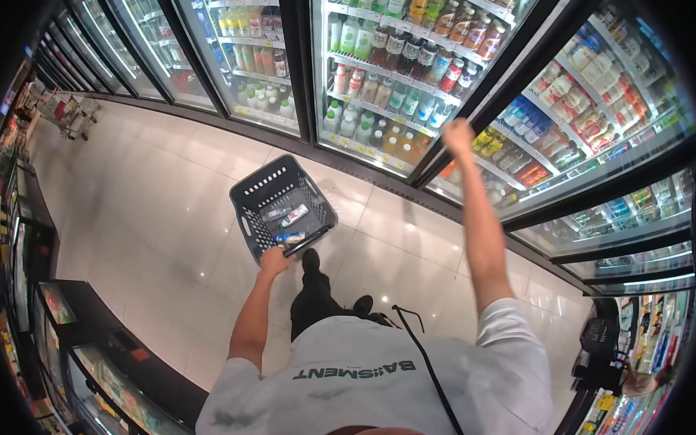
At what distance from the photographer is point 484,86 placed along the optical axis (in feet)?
1.817

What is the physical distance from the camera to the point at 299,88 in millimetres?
891

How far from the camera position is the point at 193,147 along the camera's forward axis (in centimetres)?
162.8

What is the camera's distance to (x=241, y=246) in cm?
142.8

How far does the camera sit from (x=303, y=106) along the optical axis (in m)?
1.013

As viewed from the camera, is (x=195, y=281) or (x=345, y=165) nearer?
(x=345, y=165)

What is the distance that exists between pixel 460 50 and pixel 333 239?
129.5cm

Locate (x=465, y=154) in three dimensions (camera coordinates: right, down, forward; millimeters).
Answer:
(255, -139, 462)

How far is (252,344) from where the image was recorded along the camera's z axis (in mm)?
429

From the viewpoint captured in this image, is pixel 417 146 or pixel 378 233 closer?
pixel 417 146

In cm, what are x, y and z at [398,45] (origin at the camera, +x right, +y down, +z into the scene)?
(19.8, -68.1, 74.7)

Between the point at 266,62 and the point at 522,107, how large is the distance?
1.322 metres

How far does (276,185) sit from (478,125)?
111.5cm

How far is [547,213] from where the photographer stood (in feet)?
3.724

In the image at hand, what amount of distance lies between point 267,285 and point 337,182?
1210 mm

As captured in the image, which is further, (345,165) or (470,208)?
(345,165)

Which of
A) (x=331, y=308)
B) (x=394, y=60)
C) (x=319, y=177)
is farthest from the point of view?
(x=319, y=177)

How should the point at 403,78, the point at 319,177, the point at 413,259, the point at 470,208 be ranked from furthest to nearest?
the point at 319,177
the point at 413,259
the point at 403,78
the point at 470,208

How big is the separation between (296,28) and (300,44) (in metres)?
0.062

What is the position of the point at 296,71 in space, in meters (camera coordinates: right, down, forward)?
(-0.199, -0.571, 0.788)

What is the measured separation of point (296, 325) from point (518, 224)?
1.528 m

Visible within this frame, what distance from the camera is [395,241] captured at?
153.5 cm

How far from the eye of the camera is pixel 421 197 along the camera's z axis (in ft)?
5.258
